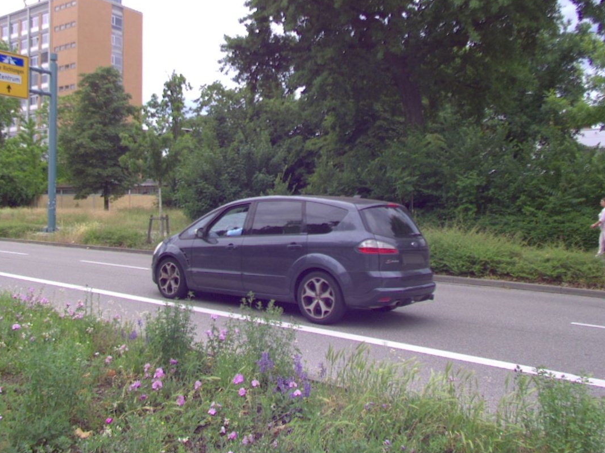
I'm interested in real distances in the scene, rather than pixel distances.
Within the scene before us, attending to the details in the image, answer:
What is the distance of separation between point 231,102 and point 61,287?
28829 millimetres

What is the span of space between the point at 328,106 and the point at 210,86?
1716 cm

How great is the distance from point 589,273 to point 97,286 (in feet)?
29.9

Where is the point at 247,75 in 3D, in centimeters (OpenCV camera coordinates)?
(-250, -659, 2512)

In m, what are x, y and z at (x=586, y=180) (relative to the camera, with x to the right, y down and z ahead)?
(8.31, -1.35, 17.73)

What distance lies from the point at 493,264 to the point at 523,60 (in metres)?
14.0

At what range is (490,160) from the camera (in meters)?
20.1

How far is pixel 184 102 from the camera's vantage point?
43.8 meters

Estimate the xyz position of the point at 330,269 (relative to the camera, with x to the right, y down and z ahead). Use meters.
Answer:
(0.33, 0.50, 7.07)

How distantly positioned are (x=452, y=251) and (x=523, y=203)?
42.2ft

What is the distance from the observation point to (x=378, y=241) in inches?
267

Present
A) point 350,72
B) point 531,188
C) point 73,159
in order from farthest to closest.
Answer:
point 73,159
point 350,72
point 531,188

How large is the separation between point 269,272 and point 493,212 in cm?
1312

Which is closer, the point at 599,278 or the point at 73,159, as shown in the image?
the point at 599,278

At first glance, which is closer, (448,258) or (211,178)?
(448,258)

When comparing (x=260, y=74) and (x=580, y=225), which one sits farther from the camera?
(x=260, y=74)

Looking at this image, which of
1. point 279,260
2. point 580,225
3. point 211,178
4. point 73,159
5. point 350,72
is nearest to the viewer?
point 279,260

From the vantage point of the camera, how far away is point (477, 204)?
1936cm

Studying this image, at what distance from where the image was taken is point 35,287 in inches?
389

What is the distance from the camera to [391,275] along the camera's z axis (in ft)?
21.8

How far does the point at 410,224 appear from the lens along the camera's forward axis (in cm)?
665

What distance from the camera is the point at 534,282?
1170cm

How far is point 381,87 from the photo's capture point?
24526 mm
